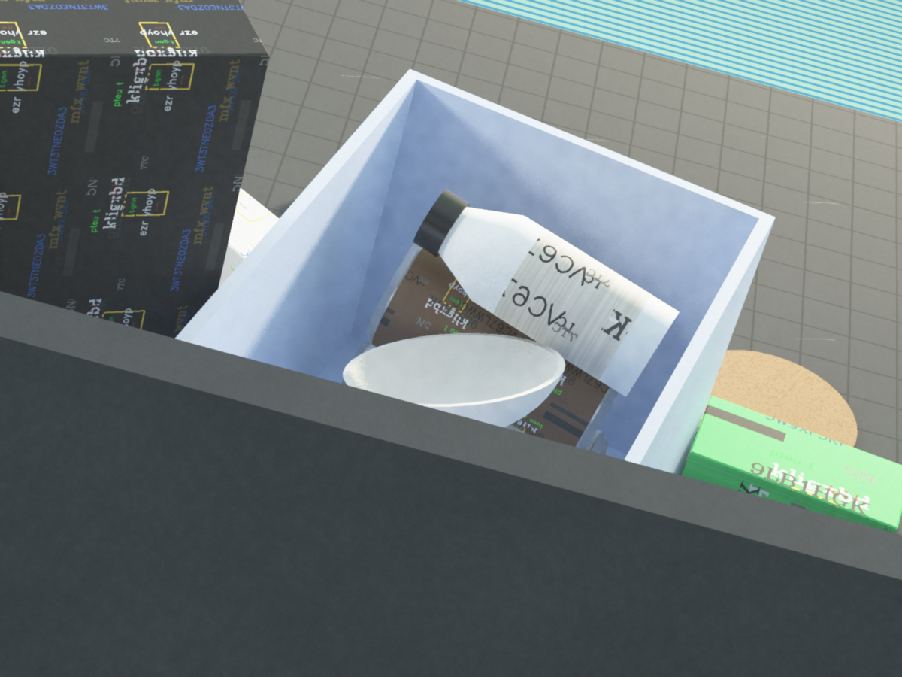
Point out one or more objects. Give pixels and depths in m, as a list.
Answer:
- bottle (548,289): 1.238 m

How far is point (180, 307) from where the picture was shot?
46.45 inches

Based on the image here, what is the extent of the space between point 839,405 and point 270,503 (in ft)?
2.562

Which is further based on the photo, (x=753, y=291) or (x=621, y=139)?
(x=621, y=139)

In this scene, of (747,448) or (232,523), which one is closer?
(232,523)

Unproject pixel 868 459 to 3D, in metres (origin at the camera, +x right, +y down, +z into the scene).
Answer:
(0.218, 0.063, 1.390)

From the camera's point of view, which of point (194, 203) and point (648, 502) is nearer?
point (648, 502)

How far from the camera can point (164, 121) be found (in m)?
1.111

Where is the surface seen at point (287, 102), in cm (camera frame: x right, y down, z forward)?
(-10.0, -14.4, 162.1)

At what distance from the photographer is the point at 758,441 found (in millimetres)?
1381

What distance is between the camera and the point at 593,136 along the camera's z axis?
1.671 meters

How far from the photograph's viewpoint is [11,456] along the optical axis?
2.513ft

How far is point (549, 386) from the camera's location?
47.44 inches

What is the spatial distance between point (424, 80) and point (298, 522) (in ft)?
2.002

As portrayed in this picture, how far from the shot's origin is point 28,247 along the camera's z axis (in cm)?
112.9

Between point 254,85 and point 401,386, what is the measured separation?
0.201 m

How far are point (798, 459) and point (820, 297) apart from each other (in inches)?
9.07

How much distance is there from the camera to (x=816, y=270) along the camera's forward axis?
1.608 metres
